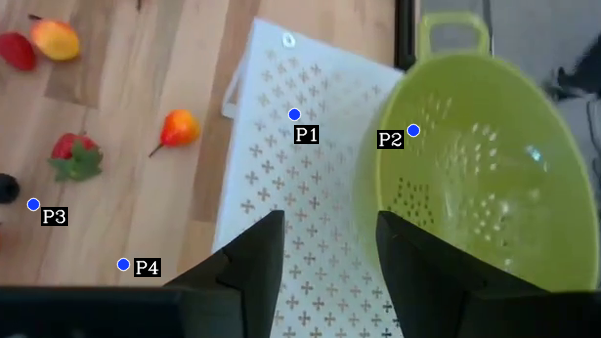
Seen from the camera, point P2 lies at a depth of 7 inches.
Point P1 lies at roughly 8 inches from the camera.
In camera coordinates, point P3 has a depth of 10 inches.
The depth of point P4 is 10 inches.
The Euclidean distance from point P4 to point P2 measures 10 inches.
